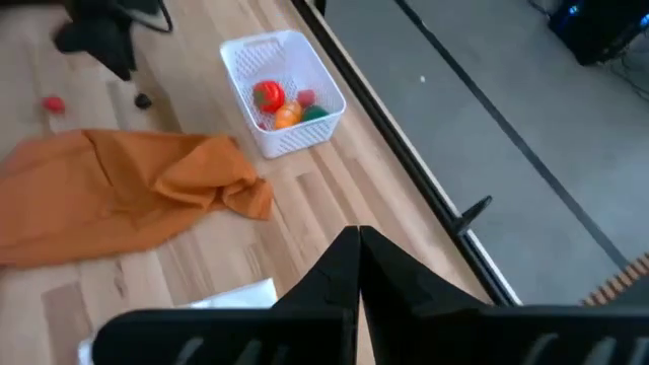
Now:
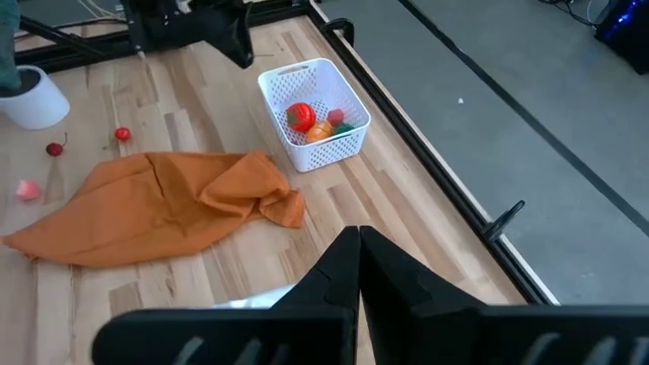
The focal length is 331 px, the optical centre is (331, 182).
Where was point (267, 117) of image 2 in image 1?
[230, 94]
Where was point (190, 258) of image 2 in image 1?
[142, 253]
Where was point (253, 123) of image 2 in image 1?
[213, 99]
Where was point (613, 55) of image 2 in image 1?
[561, 44]
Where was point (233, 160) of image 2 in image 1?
[193, 144]
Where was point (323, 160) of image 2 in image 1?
[293, 146]
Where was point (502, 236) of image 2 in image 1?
[469, 231]
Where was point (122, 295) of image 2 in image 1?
[59, 297]
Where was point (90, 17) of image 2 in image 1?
out of view
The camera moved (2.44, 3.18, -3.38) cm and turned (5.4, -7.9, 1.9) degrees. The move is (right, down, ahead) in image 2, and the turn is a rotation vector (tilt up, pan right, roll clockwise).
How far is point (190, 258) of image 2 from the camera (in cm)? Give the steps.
In image 1: (142, 253)
Lens distortion: small
Corrected for the turn = (142, 253) rotated by (-5.4, 7.9, -1.9) degrees = (197, 286)
Shift in y = 286 - 258 = 28 px
Pixels from centre = 286 - 182 = 104 px
Depth = (focal length × move down - pixels from centre × move ahead) / shift = (331 × 3.18 - 104 × (-3.38)) / 28 = (1052.58 - (-351.52)) / 28 = 1404.1 / 28 = 50.1 cm
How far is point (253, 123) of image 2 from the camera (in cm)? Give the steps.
In image 1: (213, 99)
Lens distortion: small
Corrected for the turn = (213, 99) rotated by (-5.4, 7.9, -1.9) degrees = (262, 137)
Shift in y = 137 - 123 = 14 px
Pixels from centre = 137 - 182 = -45 px
Depth = (focal length × move down - pixels from centre × move ahead) / shift = (331 × 3.18 - (-45) × (-3.38)) / 14 = (1052.58 - 152.1) / 14 = 900.48 / 14 = 64.3 cm
